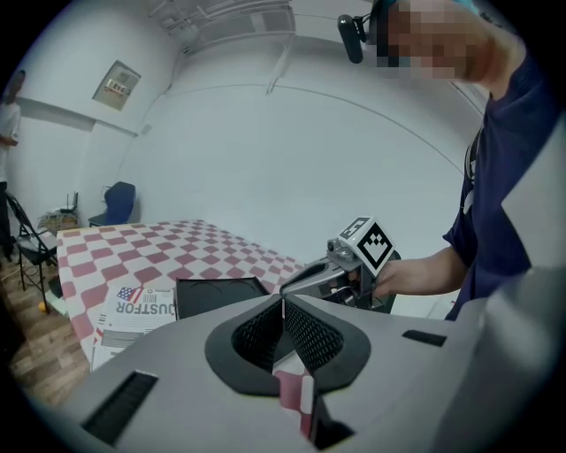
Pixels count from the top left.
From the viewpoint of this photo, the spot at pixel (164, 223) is 70.7 cm away.
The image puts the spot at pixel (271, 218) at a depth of 98.4 cm.
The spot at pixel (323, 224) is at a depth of 93.7 cm.
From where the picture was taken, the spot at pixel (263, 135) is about 93.0 cm away.
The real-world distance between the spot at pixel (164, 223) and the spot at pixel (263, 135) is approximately 95.8 cm.
